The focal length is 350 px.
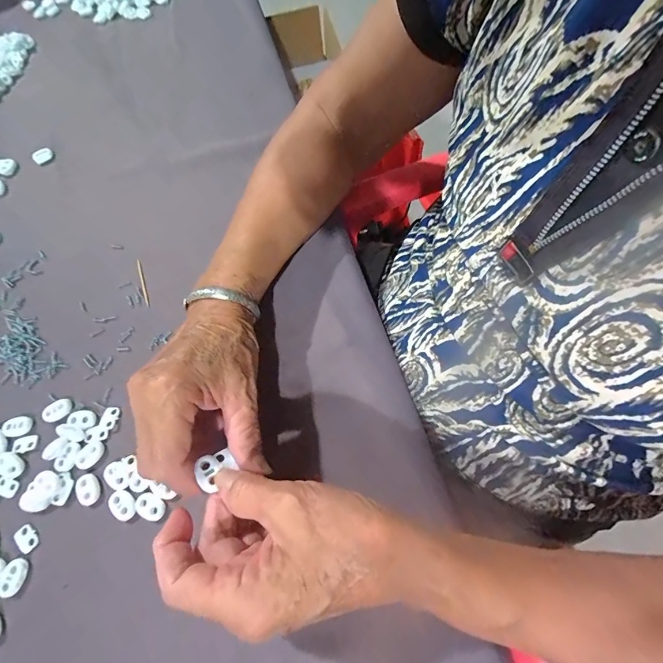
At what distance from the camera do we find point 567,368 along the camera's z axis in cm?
18.8

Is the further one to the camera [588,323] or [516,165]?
[516,165]

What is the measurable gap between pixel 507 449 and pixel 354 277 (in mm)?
186

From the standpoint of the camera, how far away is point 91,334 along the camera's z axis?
0.313 meters

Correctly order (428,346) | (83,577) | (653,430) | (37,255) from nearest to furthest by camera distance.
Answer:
(653,430), (428,346), (37,255), (83,577)

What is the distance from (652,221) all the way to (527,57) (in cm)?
10.7

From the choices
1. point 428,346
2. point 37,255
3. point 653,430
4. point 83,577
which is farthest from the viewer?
point 83,577

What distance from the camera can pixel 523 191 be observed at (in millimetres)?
191

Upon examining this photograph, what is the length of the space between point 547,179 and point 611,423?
13.3cm

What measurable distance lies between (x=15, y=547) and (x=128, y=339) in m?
0.169

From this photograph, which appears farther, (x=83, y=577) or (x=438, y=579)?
(x=83, y=577)

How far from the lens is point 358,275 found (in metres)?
0.316

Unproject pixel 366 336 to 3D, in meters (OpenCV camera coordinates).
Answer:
(0.029, 0.004, 0.291)

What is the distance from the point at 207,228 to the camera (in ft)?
1.671

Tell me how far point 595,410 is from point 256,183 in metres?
0.285

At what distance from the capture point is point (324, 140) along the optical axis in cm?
29.4

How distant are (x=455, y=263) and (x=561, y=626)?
209 mm

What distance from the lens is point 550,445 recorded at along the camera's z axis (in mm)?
243

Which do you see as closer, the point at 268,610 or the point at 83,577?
the point at 268,610

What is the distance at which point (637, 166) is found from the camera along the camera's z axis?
0.145m

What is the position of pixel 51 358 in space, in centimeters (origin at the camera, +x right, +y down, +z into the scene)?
(-25.0, 2.4, 31.0)

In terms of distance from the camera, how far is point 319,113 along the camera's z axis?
29.4cm

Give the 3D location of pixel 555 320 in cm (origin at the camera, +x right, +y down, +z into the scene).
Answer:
(12.0, -0.6, 18.6)
